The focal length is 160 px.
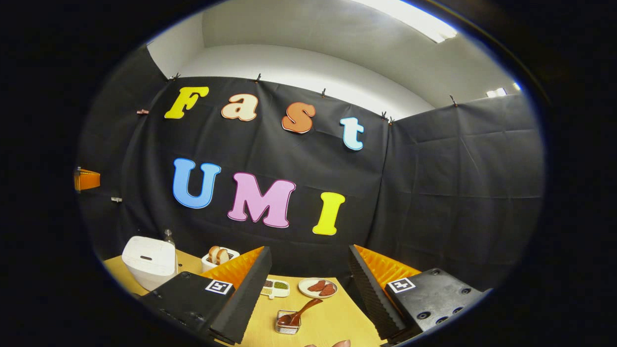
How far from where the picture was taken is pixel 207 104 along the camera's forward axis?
2.627 feet

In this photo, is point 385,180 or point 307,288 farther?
point 385,180

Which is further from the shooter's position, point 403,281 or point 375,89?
point 375,89

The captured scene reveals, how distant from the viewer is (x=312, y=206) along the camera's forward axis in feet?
3.026

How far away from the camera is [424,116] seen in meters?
0.846

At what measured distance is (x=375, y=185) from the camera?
1065 millimetres

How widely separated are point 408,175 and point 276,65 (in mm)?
1453

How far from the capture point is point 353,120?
113.4cm

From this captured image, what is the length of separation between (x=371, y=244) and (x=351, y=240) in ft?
0.483

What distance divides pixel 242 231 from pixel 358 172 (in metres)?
0.861

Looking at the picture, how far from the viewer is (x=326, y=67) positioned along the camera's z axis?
1290 millimetres

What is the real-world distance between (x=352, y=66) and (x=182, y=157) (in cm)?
199.6

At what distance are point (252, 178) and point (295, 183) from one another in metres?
0.249

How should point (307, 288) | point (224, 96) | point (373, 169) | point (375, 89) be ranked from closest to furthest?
point (307, 288)
point (224, 96)
point (373, 169)
point (375, 89)

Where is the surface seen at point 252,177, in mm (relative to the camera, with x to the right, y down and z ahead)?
(-318, 25, 863)

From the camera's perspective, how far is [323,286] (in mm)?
600

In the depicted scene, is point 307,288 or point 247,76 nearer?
point 307,288

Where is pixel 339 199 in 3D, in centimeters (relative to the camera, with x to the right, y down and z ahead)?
(19.7, 18.3, 97.3)

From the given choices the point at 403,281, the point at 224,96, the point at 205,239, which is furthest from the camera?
the point at 224,96

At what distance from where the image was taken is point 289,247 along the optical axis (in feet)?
2.770

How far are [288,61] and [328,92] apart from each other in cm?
53.6

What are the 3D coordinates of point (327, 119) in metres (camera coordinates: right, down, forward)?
(0.139, -0.442, 1.074)

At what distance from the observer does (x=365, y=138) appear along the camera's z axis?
44.60 inches
